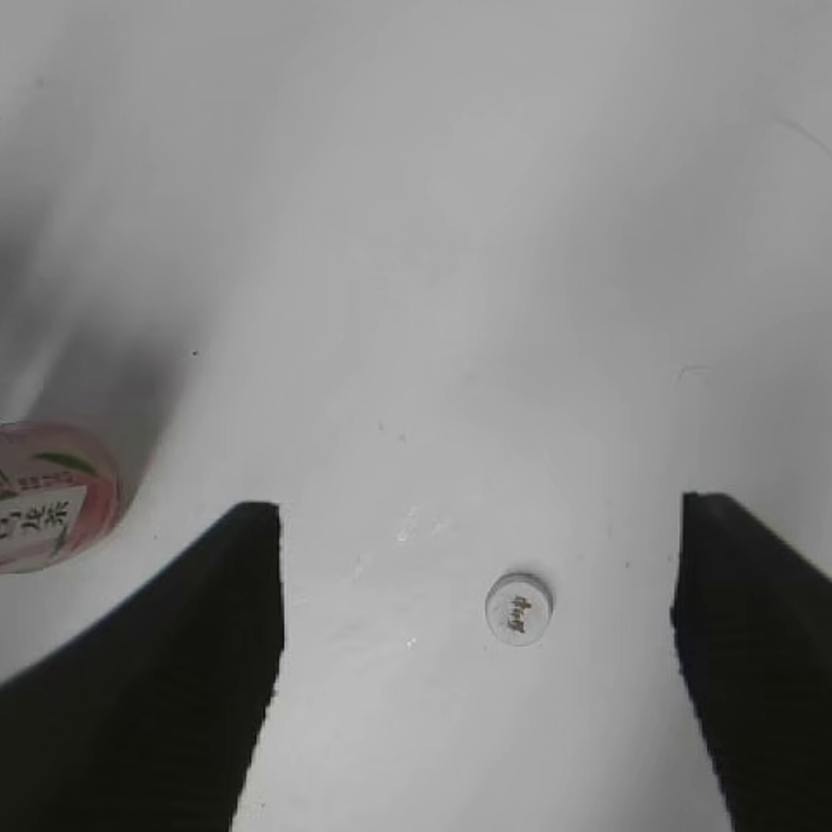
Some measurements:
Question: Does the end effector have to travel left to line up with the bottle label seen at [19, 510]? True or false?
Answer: True.

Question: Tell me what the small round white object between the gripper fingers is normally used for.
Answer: It looks like a bottle cap, which is used to close a bottle.

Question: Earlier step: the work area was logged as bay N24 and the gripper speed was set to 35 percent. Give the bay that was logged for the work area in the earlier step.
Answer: The work area was logged as bay N24.

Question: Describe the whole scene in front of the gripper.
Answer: A pale, mostly bare surface fills the view, with a small round white cap lying between two dark gripper fingers. Part of a pinkish bottle with a leaf design and Chinese characters shows at the left edge. Soft shadows and a few small specks mark the surface.

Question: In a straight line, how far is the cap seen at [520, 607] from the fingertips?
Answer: 276 millimetres.

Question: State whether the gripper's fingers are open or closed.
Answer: The gripper's fingers are open, with a wide gap between them.

